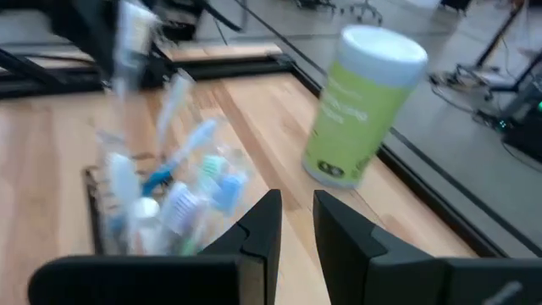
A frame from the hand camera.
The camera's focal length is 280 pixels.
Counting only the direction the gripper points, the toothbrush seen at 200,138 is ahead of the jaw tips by 0.15 meters.
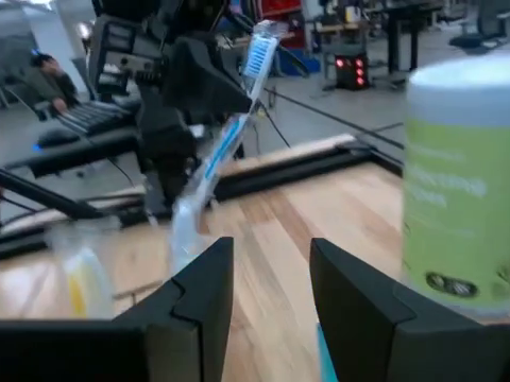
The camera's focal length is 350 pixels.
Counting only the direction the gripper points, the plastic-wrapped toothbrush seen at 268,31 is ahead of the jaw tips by 0.19 meters.
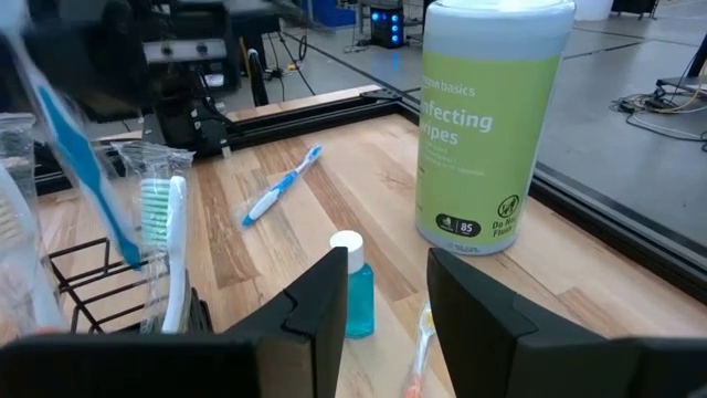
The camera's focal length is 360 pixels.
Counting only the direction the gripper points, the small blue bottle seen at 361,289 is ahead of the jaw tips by 0.12 meters.
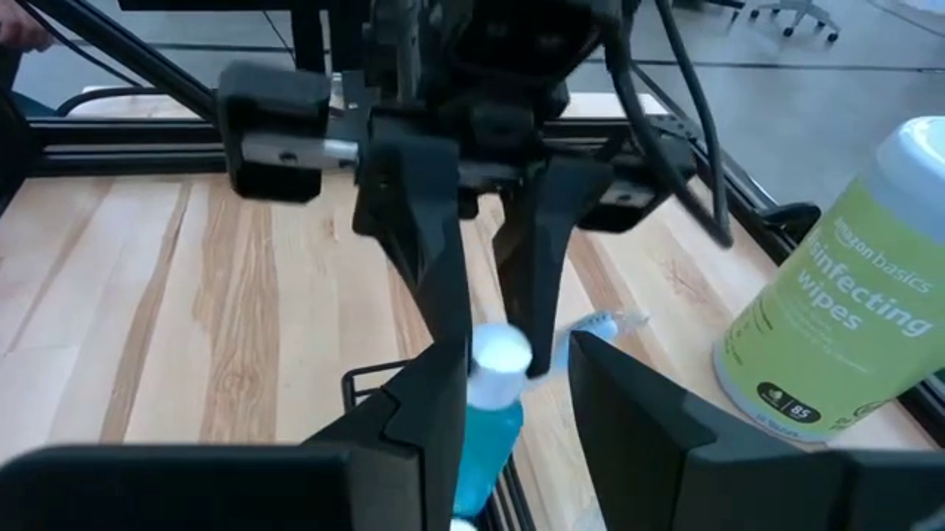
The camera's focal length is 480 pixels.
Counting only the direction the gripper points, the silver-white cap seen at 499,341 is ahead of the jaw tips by 0.04 meters.
